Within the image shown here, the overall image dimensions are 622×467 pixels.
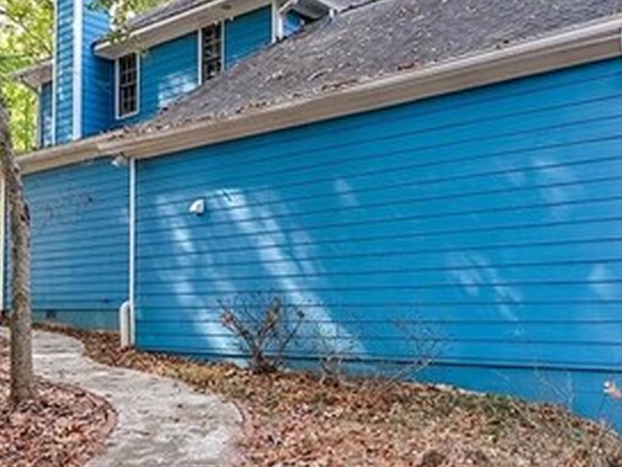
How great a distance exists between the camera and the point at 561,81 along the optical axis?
614cm

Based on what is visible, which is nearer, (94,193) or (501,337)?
(501,337)

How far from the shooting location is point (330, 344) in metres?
7.97

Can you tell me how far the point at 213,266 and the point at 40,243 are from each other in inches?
256

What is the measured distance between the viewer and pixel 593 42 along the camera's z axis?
578 cm

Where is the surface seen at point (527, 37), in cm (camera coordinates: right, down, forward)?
(194, -174, 620)

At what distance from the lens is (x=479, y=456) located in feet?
14.9

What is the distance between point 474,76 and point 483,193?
3.66 ft

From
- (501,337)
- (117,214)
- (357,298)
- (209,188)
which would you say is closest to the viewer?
(501,337)

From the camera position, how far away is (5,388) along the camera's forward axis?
7.26 metres

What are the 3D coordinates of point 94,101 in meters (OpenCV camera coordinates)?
(-4.24, -2.62, 15.39)

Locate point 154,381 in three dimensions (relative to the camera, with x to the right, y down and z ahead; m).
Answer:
(-1.65, 1.62, 8.01)

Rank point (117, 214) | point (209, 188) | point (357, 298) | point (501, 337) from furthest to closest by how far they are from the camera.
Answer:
point (117, 214), point (209, 188), point (357, 298), point (501, 337)

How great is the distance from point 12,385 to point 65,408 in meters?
0.46

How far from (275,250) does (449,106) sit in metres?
2.81

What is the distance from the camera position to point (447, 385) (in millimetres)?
6859

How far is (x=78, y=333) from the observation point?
1296cm

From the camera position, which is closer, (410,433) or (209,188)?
(410,433)

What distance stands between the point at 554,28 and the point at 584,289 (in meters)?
2.31

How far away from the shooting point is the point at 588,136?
19.5ft

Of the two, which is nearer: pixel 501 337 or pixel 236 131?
pixel 501 337

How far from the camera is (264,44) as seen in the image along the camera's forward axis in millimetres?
12393

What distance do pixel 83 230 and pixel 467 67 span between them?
899cm
